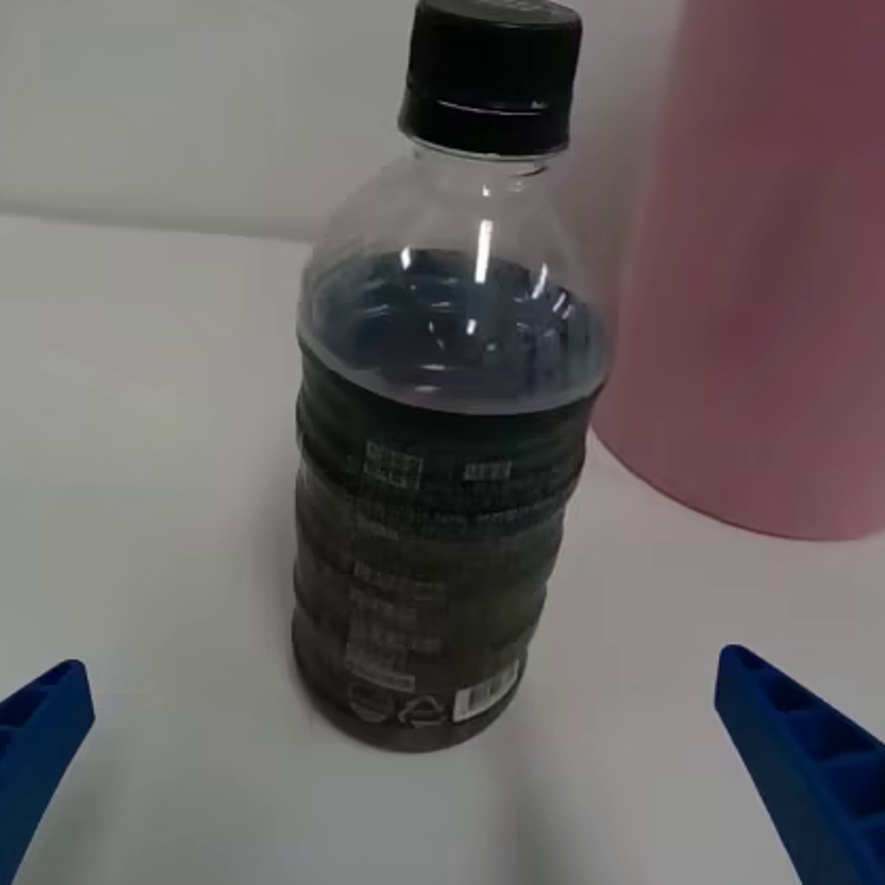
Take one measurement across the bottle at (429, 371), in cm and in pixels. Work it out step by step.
True size ~ 6.4 cm
Edges: (300, 370), (604, 374)
Apparent size = sqrt((604 - 300)**2 + (374 - 370)**2) = 304 px
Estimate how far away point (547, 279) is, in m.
0.161
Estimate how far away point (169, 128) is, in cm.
45.9
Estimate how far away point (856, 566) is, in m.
0.320
